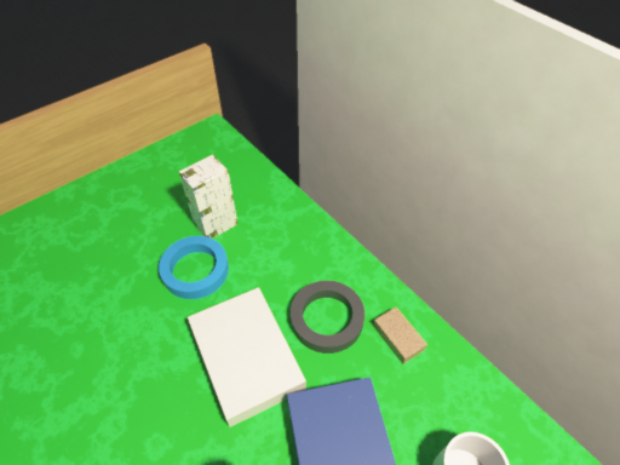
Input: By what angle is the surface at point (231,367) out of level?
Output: 0 deg
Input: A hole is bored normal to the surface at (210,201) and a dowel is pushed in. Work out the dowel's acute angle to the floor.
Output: 0 deg
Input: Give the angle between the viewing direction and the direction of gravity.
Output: 38 deg
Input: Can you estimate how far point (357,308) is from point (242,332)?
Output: 17.7 centimetres
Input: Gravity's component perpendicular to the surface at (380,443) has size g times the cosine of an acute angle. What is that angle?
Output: 0 deg
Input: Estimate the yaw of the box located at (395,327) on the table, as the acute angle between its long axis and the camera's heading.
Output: 33 deg
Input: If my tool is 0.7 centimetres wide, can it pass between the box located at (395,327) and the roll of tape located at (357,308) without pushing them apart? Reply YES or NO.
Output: YES
